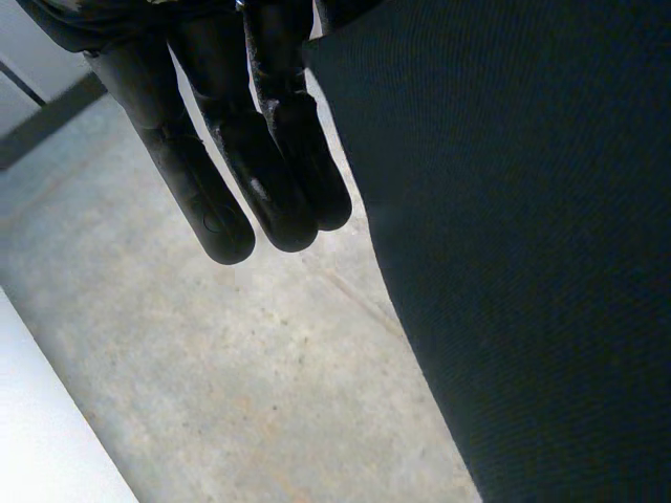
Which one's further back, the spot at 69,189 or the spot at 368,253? spot at 69,189
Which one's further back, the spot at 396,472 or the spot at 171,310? spot at 171,310
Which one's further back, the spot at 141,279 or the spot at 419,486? spot at 141,279
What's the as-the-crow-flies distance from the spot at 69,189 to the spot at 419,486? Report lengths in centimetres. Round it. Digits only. 110
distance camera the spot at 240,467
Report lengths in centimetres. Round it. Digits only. 77
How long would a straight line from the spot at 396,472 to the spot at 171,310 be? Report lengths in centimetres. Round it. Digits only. 57
